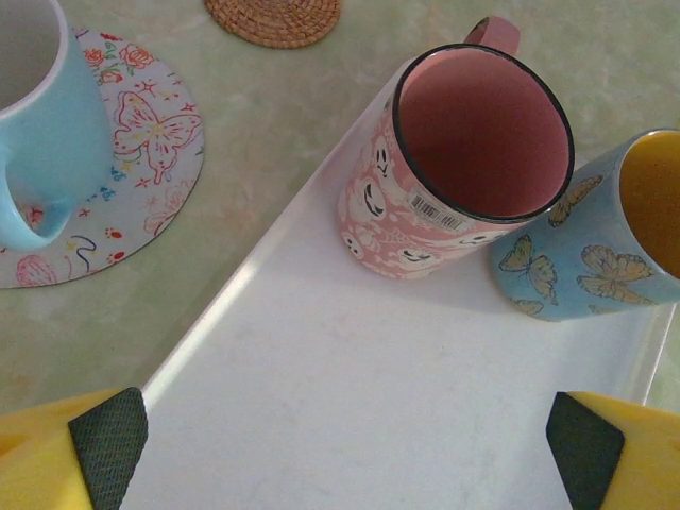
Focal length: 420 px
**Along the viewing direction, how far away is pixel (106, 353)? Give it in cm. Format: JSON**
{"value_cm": 23.1}

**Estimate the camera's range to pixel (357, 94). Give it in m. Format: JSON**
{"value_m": 0.314}

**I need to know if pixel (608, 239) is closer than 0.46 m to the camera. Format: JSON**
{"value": true}

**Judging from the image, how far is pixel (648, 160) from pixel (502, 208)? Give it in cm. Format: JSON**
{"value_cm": 8.2}

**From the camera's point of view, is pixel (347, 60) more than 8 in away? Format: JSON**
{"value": true}

